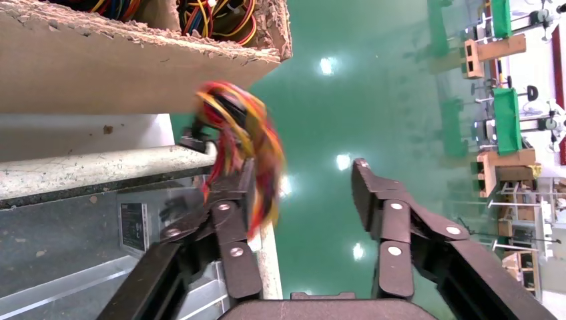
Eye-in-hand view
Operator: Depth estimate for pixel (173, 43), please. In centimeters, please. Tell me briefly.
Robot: The range from the camera to pixel (173, 43) is 20.0 cm.
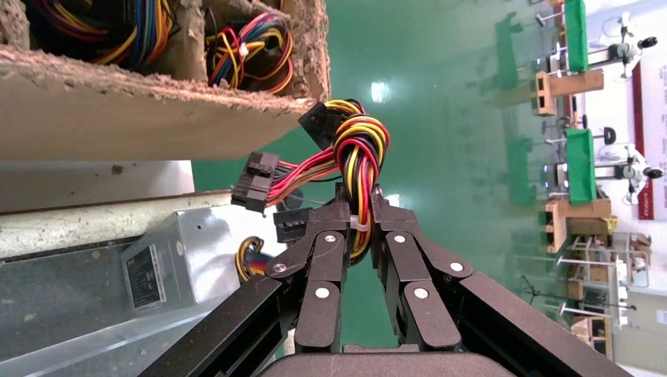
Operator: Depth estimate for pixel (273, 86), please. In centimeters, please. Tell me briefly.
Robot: The range from the camera to pixel (273, 86) is 31.3 cm.
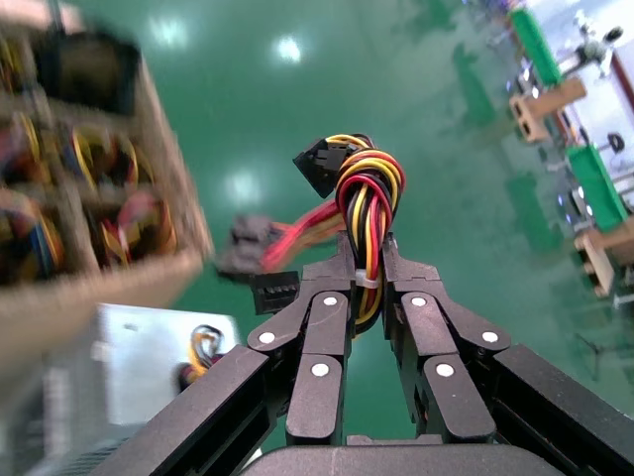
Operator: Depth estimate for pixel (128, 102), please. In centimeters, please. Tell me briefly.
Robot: The range from the camera to pixel (128, 102) is 47.7 cm.
